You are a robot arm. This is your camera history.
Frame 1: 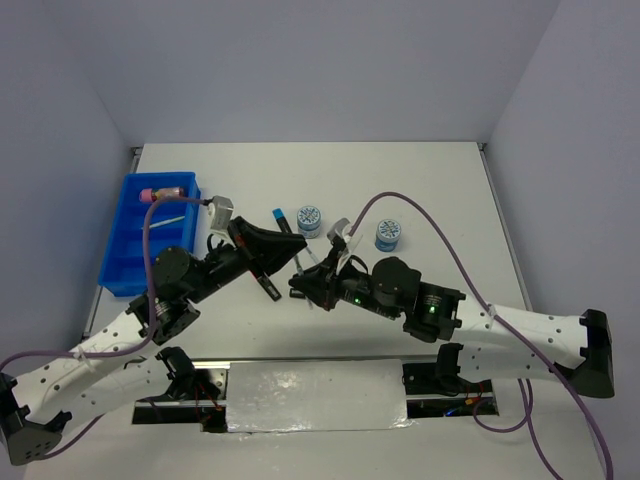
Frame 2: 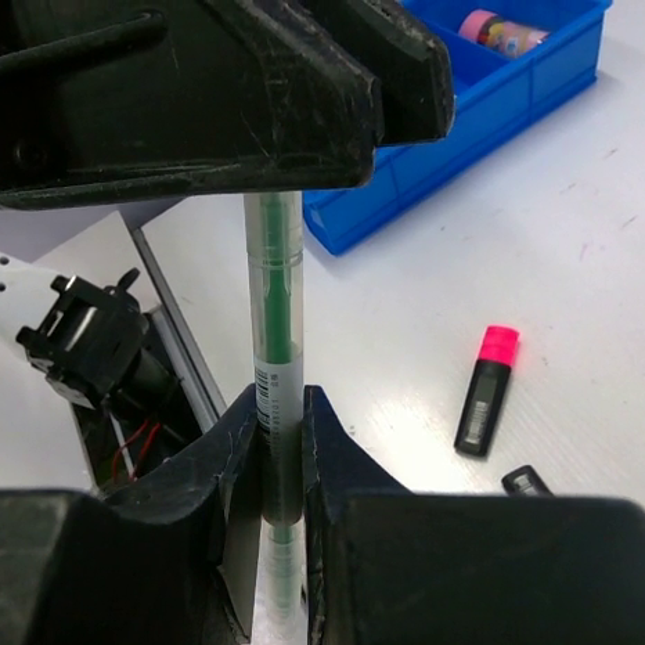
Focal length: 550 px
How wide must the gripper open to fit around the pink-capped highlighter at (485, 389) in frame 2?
1.1 in
